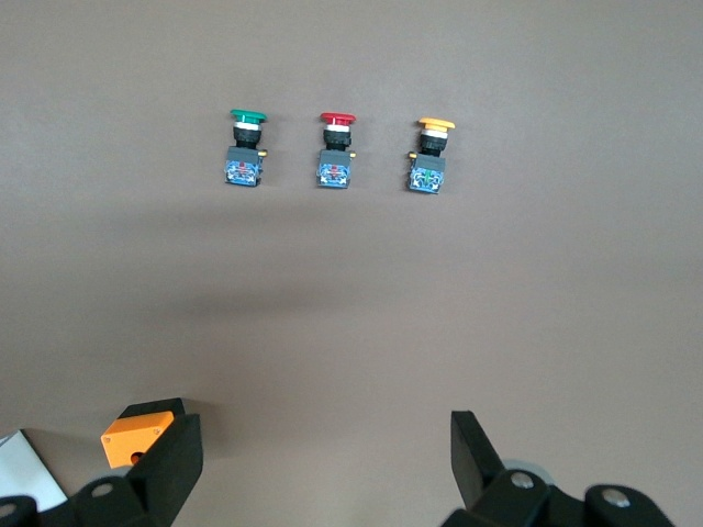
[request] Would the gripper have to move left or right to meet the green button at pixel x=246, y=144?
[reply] left
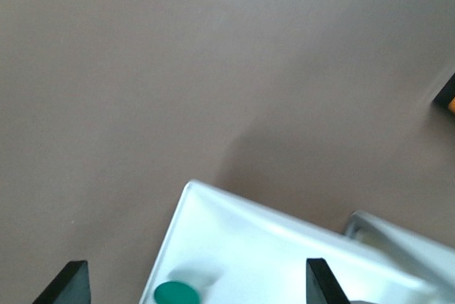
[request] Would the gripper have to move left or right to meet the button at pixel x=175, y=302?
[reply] left
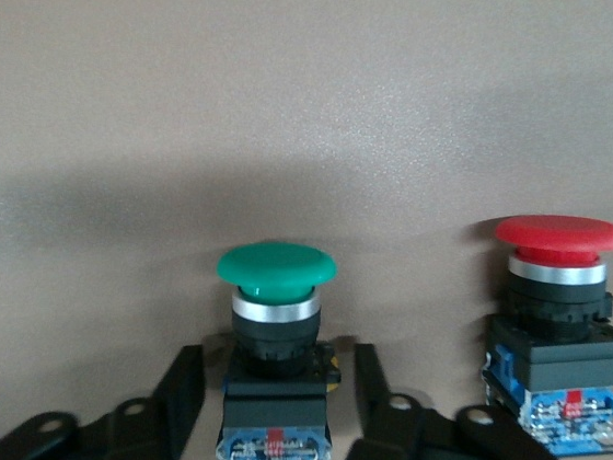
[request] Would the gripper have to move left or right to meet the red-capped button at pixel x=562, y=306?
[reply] right
